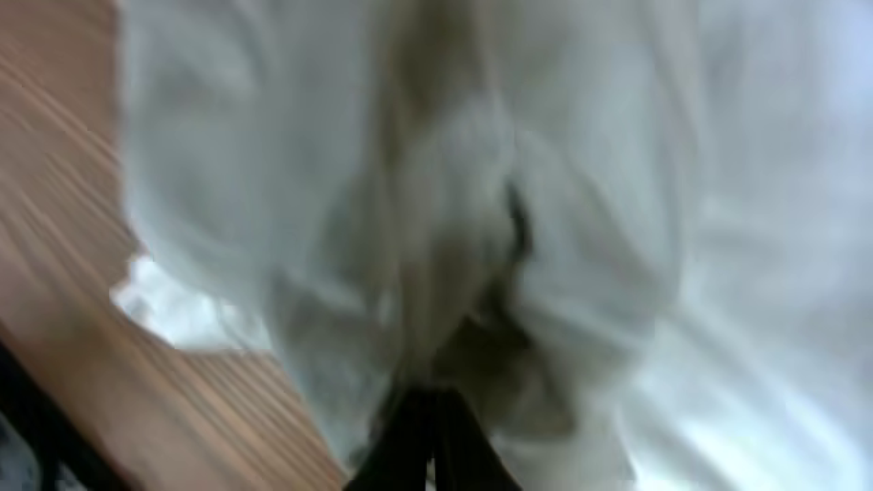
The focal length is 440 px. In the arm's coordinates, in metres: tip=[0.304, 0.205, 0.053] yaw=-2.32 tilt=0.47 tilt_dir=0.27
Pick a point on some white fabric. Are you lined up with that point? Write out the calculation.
White fabric: at (319, 165)
Going straight down, the gripper lands at: (509, 310)
Error right in the picture ≈ -0.075 m
Error up in the picture ≈ 0.049 m
Picture right, in the arm's axes = (cos(yaw), sin(yaw)) = (cos(-2.32), sin(-2.32)) = (-0.681, -0.732)
Picture up, in the arm's axes = (-sin(yaw), cos(yaw)) = (0.732, -0.681)
Move = error right × picture right + error up × picture up = -0.075 × (-0.681, -0.732) + 0.049 × (0.732, -0.681) = (0.087, 0.022) m
Goal = tip + move = (0.304, 0.205) + (0.087, 0.022) = (0.391, 0.227) m
Length of the move = √(0.087² + 0.022²) = 0.090 m
Lined up (within 0.02 m)? 0.090 ≥ 0.02, so no
